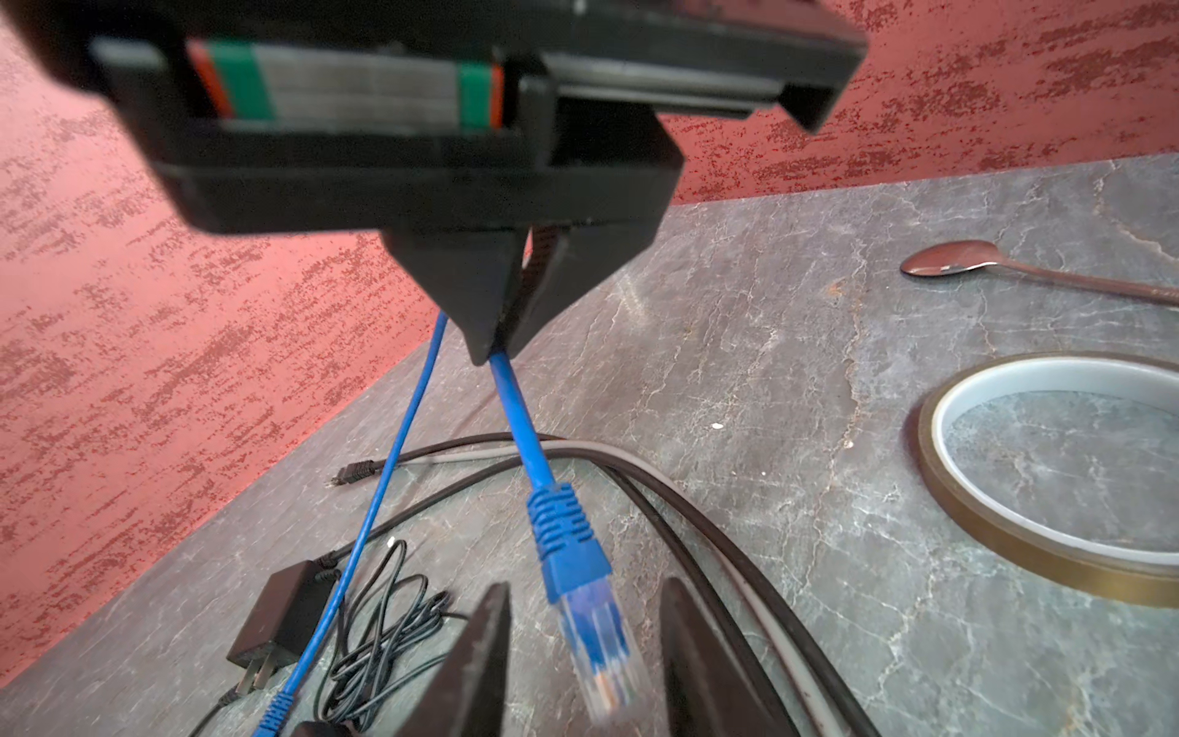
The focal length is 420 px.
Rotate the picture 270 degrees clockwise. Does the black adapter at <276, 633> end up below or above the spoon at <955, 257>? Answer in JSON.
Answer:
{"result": "below"}
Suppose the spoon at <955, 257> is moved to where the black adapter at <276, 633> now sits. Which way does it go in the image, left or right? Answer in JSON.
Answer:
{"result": "left"}
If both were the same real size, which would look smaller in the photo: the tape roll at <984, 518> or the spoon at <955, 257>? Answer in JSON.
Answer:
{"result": "the spoon"}
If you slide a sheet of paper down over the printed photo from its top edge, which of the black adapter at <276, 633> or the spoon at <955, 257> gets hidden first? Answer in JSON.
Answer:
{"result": "the spoon"}
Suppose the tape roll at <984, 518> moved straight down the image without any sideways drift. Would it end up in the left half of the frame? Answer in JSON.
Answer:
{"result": "no"}
